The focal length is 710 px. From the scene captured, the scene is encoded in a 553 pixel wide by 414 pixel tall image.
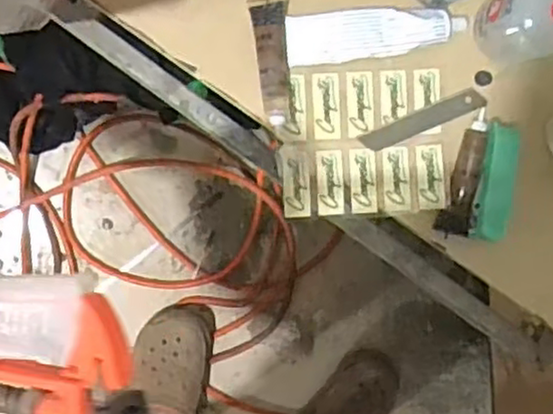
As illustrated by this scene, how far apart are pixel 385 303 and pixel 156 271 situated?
0.358 metres

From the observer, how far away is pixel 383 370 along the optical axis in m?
1.051

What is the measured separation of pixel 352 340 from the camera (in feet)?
3.610

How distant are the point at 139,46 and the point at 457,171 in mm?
269

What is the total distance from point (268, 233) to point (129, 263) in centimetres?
21.2

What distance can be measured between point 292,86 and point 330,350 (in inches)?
25.36

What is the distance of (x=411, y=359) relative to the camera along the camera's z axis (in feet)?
3.664

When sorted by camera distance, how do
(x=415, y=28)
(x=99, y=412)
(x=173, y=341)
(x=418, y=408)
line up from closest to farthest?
(x=99, y=412) < (x=415, y=28) < (x=173, y=341) < (x=418, y=408)

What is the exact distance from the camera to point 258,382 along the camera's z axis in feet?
3.560

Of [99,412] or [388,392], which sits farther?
[388,392]

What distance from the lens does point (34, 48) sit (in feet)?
2.869

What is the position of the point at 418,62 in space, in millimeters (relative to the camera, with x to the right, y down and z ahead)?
(109, -110, 542)

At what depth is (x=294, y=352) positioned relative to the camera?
1086mm

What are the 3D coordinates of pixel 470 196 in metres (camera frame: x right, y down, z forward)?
(0.150, -0.008, 0.549)

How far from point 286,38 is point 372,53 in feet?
0.212

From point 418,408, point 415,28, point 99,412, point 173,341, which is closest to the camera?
point 99,412

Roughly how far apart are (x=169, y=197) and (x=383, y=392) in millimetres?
433

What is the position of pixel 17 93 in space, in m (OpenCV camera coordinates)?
(-0.342, -0.150, 0.930)

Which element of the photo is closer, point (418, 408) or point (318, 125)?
point (318, 125)

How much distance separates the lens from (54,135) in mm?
1013

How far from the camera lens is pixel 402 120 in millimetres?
549

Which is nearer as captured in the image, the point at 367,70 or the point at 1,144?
the point at 367,70

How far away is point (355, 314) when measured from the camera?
3.599 feet
